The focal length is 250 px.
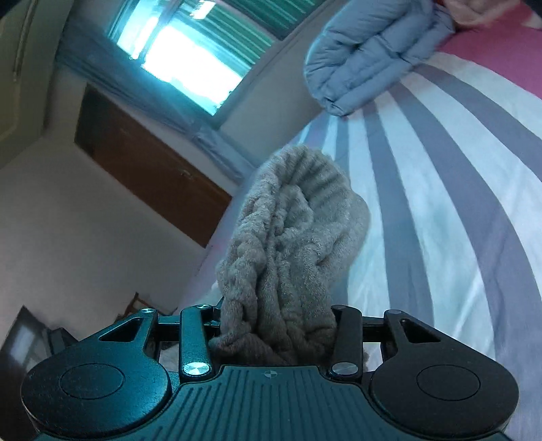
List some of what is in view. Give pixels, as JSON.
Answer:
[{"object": "pants", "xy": [291, 237]}]

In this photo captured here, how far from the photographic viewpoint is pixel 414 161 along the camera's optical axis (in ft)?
1.092

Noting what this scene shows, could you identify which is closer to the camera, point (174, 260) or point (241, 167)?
point (241, 167)

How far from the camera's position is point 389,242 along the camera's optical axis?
0.969 feet

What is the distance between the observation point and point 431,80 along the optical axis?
0.414 metres

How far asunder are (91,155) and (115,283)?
1.398 meters

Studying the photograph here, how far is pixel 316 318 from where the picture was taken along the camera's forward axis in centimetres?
8.7

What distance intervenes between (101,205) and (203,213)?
3.656ft

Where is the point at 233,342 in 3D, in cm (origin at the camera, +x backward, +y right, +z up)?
(-7.8, -1.3, -3.5)

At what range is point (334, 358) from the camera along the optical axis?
0.062 m

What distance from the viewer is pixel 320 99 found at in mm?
725

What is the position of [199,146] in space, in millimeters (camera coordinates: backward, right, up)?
(-1783, -555, 694)

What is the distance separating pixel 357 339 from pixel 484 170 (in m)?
0.280

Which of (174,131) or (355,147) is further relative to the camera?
(174,131)

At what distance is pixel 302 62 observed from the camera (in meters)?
1.300

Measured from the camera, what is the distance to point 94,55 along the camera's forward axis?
130.4 cm

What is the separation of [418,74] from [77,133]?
115.79 inches

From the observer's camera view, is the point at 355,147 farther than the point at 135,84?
No
